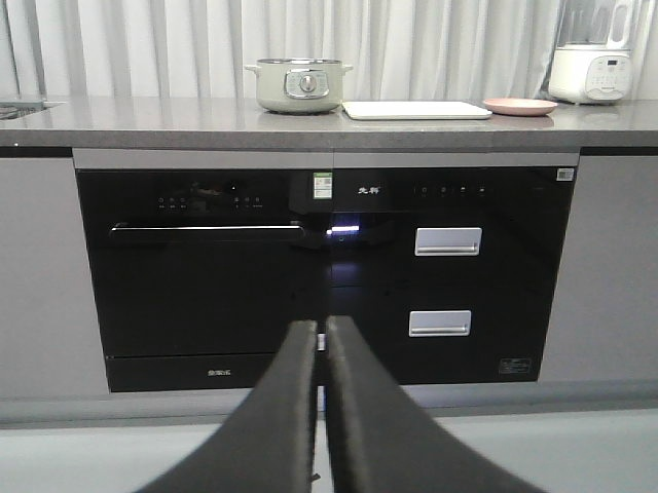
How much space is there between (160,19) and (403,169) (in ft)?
3.373

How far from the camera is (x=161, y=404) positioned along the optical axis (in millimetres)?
1355

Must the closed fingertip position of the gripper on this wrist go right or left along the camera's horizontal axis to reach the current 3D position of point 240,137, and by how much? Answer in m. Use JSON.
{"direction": "left", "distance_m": 0.162}

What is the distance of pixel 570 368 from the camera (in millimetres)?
1428

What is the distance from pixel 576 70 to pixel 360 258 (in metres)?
0.961

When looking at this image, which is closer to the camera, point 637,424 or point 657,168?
point 657,168

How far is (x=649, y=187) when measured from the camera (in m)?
1.240

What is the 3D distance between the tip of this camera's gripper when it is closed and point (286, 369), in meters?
0.050

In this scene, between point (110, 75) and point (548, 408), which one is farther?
point (110, 75)

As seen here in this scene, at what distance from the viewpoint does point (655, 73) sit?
5.772 ft

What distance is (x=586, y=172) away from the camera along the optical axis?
48.04 inches

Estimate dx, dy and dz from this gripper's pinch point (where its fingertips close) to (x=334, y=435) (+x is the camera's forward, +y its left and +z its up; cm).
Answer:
(-3.9, -0.3, -0.3)

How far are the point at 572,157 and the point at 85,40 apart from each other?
4.858 feet

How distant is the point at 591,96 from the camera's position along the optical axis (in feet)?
5.150

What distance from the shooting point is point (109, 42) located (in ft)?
5.490

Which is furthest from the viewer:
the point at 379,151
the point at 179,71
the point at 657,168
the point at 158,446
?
the point at 179,71

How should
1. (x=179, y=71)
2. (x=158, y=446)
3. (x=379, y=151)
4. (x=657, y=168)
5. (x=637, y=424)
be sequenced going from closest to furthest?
1. (x=379, y=151)
2. (x=657, y=168)
3. (x=158, y=446)
4. (x=637, y=424)
5. (x=179, y=71)

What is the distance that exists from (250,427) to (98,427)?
1547mm

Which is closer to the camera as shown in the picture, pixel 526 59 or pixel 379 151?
pixel 379 151

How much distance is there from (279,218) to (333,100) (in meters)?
0.381

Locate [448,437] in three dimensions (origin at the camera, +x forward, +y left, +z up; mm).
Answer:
(70, -18, -29)

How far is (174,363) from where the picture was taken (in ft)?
4.227

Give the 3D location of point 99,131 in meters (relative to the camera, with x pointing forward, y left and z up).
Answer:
(1.066, 0.453, 0.194)

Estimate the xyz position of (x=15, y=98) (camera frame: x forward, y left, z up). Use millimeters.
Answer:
(1619, 949, 402)

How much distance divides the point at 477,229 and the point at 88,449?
3.698 feet

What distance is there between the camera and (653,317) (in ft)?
4.528

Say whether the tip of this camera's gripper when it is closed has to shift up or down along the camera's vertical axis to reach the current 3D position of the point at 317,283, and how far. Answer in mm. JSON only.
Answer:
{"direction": "down", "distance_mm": 113}
